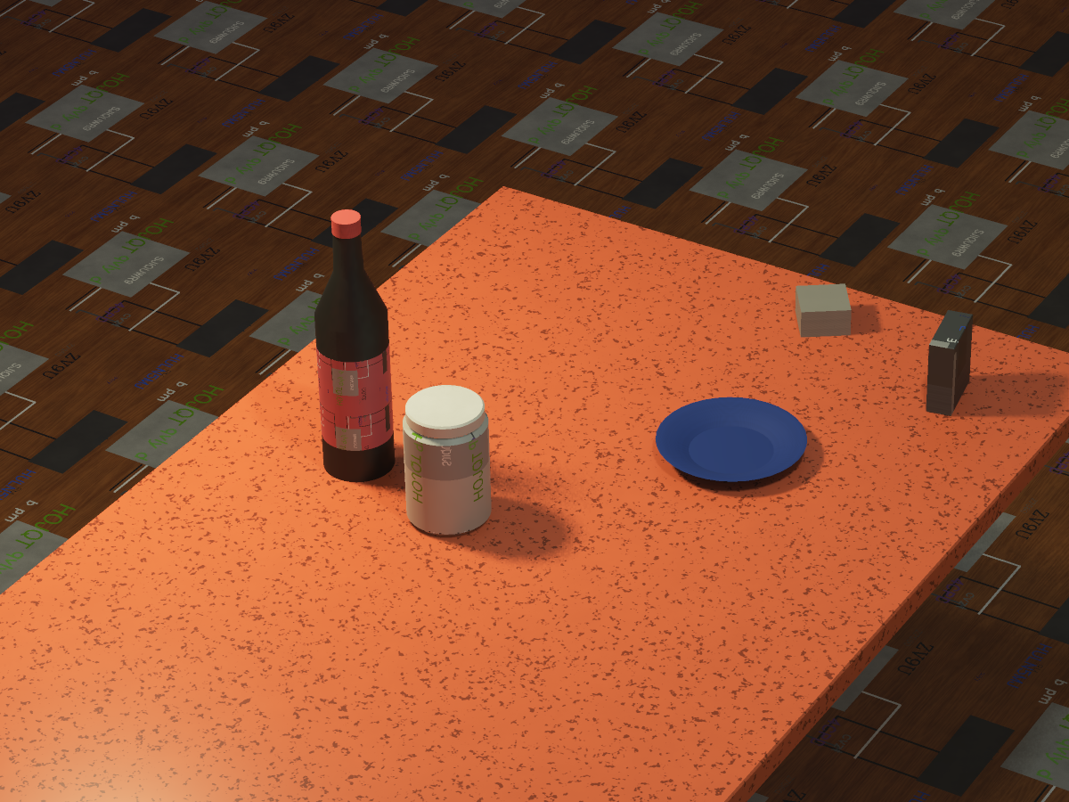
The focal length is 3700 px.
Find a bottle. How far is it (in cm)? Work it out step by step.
Pixel: (354, 364)
Endpoints: (317, 347), (389, 343)
Apparent span = sqrt((389 - 317)**2 + (347 - 343)**2) = 72 px
Actual span ~ 7.4 cm
Distance from the camera = focal length * actual span / apparent span = 3700 * 7.4 / 72 = 380.3 cm
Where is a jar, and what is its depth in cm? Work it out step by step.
Pixel: (446, 460)
Endpoints: (444, 385), (449, 534)
Apparent span = sqrt((449 - 444)**2 + (534 - 385)**2) = 149 px
Actual span ~ 15.4 cm
Distance from the camera = focal length * actual span / apparent span = 3700 * 15.4 / 149 = 382.4 cm
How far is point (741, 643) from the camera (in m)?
3.646
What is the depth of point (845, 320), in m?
4.106
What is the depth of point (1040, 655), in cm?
486.3
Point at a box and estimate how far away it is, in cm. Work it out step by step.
Pixel: (949, 363)
Endpoints: (946, 414), (951, 311)
Apparent span = sqrt((951 - 946)**2 + (414 - 311)**2) = 103 px
Actual span ~ 11.1 cm
Distance from the camera = focal length * actual span / apparent span = 3700 * 11.1 / 103 = 398.7 cm
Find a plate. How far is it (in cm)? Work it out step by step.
Pixel: (731, 439)
Endpoints: (656, 439), (806, 439)
Apparent span = 806 - 656 = 150 px
Actual span ~ 15.9 cm
Distance from the camera = focal length * actual span / apparent span = 3700 * 15.9 / 150 = 392.2 cm
